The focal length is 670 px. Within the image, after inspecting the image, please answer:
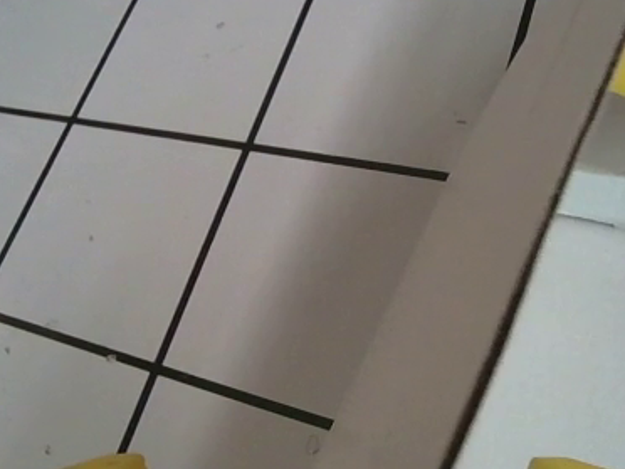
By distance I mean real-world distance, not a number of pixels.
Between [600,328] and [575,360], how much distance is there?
0.013 m

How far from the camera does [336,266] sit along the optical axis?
25.0 cm

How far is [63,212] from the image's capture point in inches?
11.94

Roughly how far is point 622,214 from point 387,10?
0.451 feet

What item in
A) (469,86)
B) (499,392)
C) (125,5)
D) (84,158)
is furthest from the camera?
(125,5)

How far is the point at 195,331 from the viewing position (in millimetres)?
256

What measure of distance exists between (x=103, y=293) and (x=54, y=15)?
0.177 m

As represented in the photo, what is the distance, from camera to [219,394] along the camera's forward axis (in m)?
0.242

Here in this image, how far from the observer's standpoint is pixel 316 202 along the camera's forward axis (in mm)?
264

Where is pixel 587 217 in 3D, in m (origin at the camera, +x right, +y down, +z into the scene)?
(0.095, -0.006, 0.228)

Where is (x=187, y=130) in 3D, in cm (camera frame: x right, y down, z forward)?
(-5.6, -4.7, 30.2)

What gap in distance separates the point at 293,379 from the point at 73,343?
9.8 cm

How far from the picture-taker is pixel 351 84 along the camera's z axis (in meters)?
0.284

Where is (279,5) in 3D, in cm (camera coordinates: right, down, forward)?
(-1.5, -10.8, 31.7)

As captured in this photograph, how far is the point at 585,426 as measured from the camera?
200 mm

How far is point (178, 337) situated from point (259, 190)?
67mm

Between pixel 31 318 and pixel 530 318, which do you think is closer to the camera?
pixel 530 318

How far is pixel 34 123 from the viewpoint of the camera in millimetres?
334

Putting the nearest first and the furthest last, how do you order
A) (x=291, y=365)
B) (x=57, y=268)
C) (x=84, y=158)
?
(x=291, y=365) → (x=57, y=268) → (x=84, y=158)

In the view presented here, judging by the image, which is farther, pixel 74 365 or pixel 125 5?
pixel 125 5

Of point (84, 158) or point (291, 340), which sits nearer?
point (291, 340)

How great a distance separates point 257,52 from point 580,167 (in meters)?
0.153

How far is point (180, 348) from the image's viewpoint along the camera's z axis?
0.255 m
